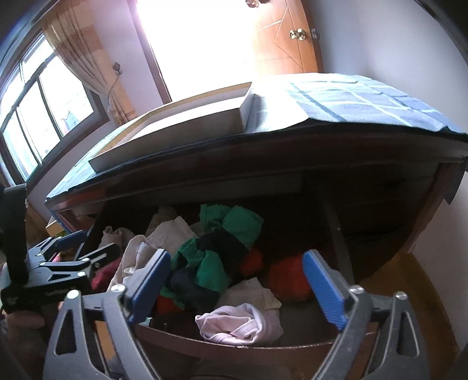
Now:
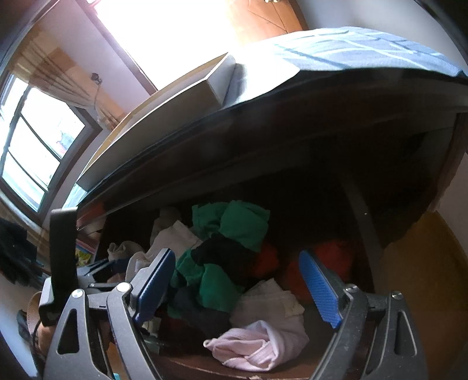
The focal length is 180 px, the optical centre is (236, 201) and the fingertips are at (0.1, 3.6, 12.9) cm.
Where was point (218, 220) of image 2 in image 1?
[221, 219]
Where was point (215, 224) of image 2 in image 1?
[218, 221]
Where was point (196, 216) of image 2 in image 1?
[204, 212]
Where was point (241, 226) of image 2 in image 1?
[241, 225]
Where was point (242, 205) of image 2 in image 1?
[243, 209]
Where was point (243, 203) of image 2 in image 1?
[244, 208]
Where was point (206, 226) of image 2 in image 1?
[210, 222]
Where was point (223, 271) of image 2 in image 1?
[220, 260]
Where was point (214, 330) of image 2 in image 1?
[206, 307]
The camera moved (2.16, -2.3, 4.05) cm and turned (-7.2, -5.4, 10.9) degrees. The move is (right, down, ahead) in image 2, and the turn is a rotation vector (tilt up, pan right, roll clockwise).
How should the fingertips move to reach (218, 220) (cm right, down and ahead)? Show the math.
Match in image 1: (221, 219)
Lens distortion: small
Without the rotation = (221, 219) rotated by (7.2, 5.4, -10.9) degrees = (239, 197)
Shift in y = 197 - 220 = -23 px
Pixels from centre = 197 - 201 = -4 px
Depth = (focal length * move down - pixels from centre * move ahead) / shift = (180 * (-2.3) - (-4) * 4.05) / (-23) = (-414 - (-16.2)) / (-23) = -397.8 / (-23) = 17.3 cm
Right of the camera = (x - centre x) * depth / focal length = (218 - 236) * 17.3 / 180 = -1.7 cm
Down from the camera = (y - centre y) * depth / focal length = (220 - 201) * 17.3 / 180 = 1.8 cm
Offset = (right, down, depth) - fingertips = (-1.7, 1.8, 17.3) - (0.1, 3.6, 12.9) = (-1.8, -1.8, 4.4) cm
Between the fingers? no
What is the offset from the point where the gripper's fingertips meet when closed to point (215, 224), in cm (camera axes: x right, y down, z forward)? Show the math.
Match in image 1: (218, 221)
Lens distortion: small
Without the rotation = (218, 221) rotated by (7.2, 5.4, -10.9) degrees = (237, 200)
Shift in y = 200 - 224 = -24 px
Pixels from centre = 200 - 201 = -1 px
Depth = (focal length * move down - pixels from centre * move ahead) / shift = (180 * (-2.3) - (-1) * 4.05) / (-24) = (-414 - (-4.05)) / (-24) = -409.95 / (-24) = 17.1 cm
Right of the camera = (x - centre x) * depth / focal length = (215 - 236) * 17.1 / 180 = -2.0 cm
Down from the camera = (y - centre y) * depth / focal length = (224 - 201) * 17.1 / 180 = 2.2 cm
Offset = (right, down, depth) - fingertips = (-2.0, 2.2, 17.1) - (0.1, 3.6, 12.9) = (-2.1, -1.4, 4.2) cm
Between the fingers? no
